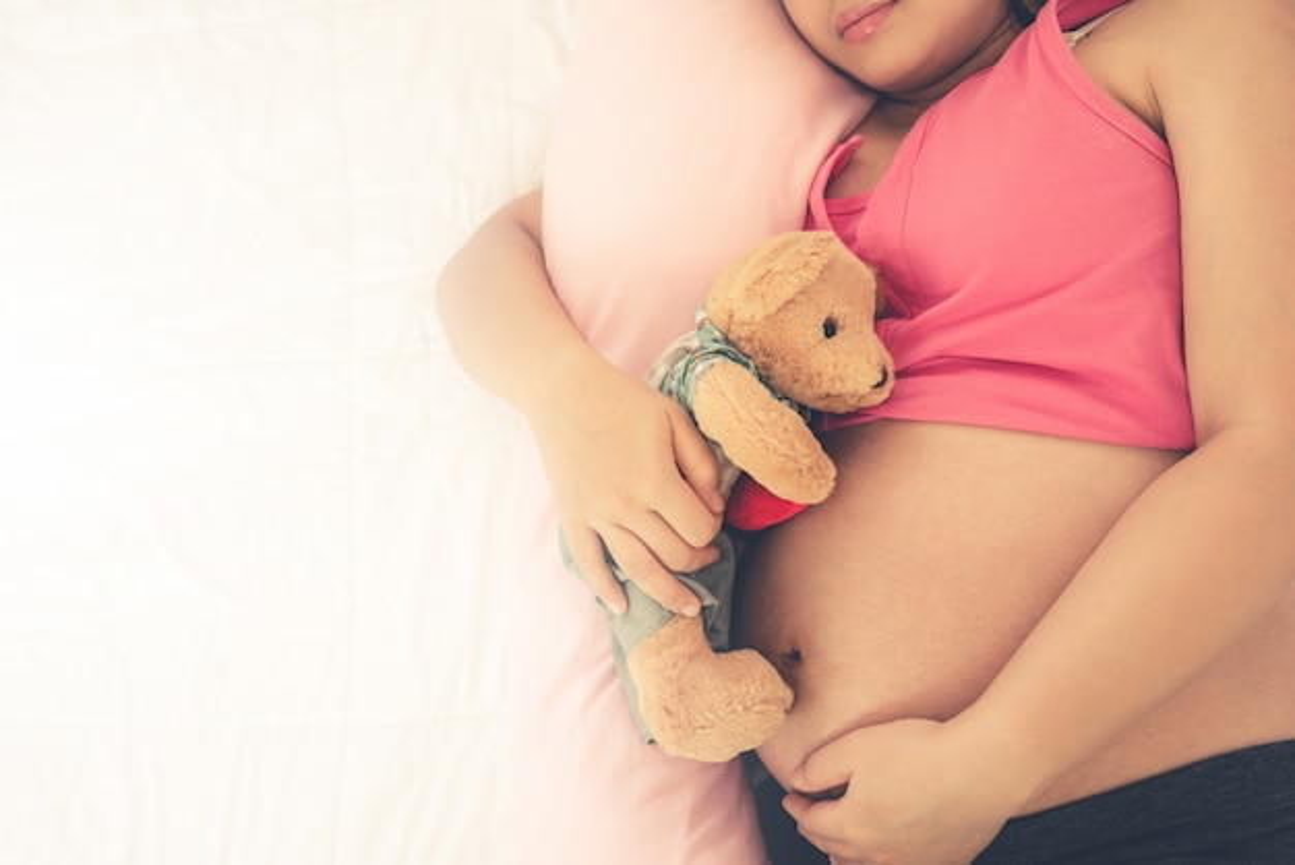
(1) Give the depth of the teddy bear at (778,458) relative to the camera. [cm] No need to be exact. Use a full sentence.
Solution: The teddy bear at (778,458) sits 78cm from the camera.
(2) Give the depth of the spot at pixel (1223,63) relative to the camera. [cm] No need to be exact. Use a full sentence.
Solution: The spot at pixel (1223,63) sits 79cm from the camera.
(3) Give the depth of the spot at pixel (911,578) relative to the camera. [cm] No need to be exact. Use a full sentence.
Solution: The spot at pixel (911,578) sits 86cm from the camera.
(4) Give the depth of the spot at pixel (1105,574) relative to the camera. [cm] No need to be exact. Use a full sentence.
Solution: The spot at pixel (1105,574) sits 79cm from the camera.
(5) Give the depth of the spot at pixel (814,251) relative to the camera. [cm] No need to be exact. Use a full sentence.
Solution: The spot at pixel (814,251) sits 80cm from the camera.
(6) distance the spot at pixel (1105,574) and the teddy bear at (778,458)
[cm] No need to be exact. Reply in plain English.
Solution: Straight-line distance, the spot at pixel (1105,574) to the teddy bear at (778,458): 20cm.
